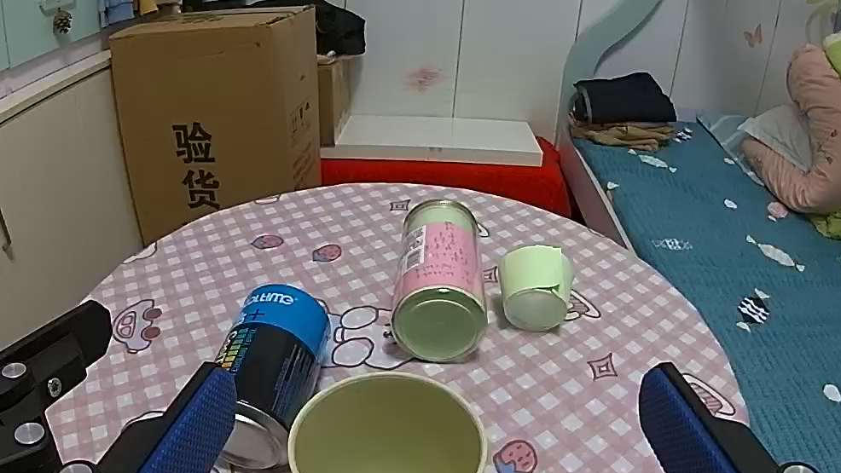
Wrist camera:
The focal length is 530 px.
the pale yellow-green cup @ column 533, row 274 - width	5 centimeters
